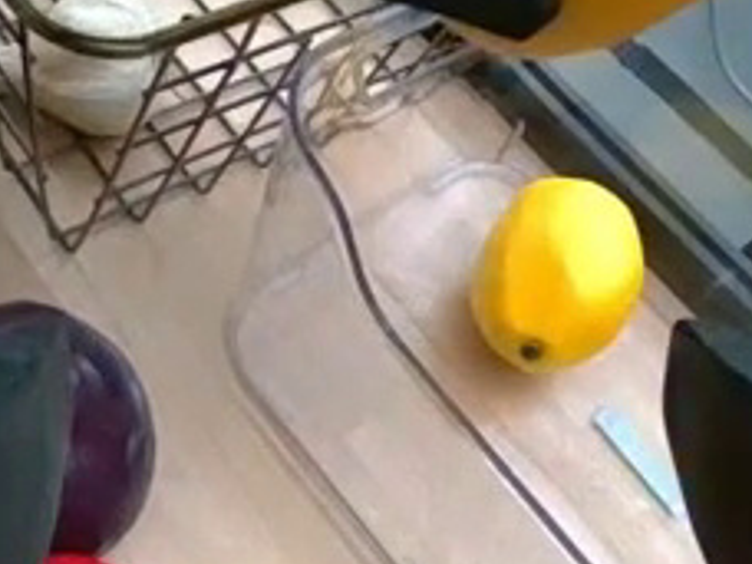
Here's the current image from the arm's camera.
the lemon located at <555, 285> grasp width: 4.8 cm
